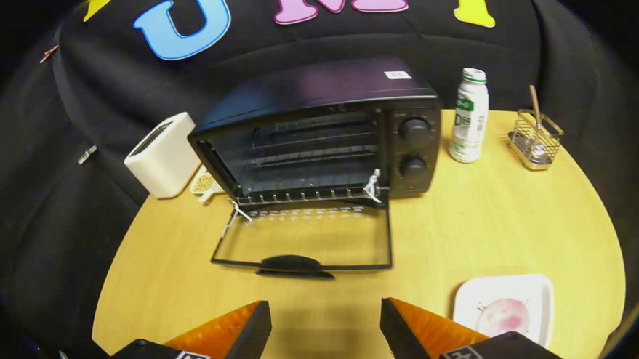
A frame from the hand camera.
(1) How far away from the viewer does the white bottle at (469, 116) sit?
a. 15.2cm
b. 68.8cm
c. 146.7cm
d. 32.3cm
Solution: d.
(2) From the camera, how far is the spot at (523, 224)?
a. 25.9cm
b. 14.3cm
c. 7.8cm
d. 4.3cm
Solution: a.
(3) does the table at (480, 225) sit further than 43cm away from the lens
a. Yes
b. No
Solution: b.
